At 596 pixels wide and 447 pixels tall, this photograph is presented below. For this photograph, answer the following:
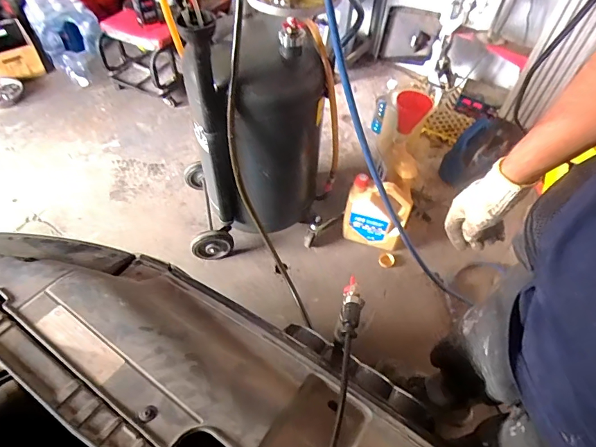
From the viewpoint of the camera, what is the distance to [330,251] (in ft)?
4.864

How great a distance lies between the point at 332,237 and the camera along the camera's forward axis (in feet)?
4.942

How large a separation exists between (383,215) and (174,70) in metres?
1.754

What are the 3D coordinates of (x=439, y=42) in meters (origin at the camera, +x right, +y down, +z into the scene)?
(0.623, -0.798, 1.815)

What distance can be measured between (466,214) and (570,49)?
1333mm

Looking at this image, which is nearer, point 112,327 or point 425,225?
point 112,327

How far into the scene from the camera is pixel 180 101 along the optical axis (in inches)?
91.79

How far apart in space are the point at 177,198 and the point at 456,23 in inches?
54.01

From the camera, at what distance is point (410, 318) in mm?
1324

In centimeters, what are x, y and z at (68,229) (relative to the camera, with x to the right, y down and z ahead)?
(-94.0, 2.4, 168.6)

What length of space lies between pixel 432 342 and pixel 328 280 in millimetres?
387

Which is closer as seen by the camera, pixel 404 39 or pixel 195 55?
pixel 195 55

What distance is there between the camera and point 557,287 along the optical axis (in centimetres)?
36.8

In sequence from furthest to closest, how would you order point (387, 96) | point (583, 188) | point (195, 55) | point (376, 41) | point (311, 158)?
1. point (376, 41)
2. point (387, 96)
3. point (311, 158)
4. point (195, 55)
5. point (583, 188)

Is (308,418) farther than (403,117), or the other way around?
(403,117)

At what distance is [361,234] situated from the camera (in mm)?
1461

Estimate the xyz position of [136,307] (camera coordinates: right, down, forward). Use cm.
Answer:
(-24.1, 12.6, 61.4)

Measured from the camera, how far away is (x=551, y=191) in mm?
460

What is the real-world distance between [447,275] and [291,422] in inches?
40.54

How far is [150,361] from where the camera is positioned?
1.795ft

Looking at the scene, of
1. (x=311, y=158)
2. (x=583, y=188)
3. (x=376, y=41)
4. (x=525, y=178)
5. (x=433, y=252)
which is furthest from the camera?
(x=376, y=41)

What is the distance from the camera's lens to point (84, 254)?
71.9 cm

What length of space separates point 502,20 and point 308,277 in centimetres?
132.7
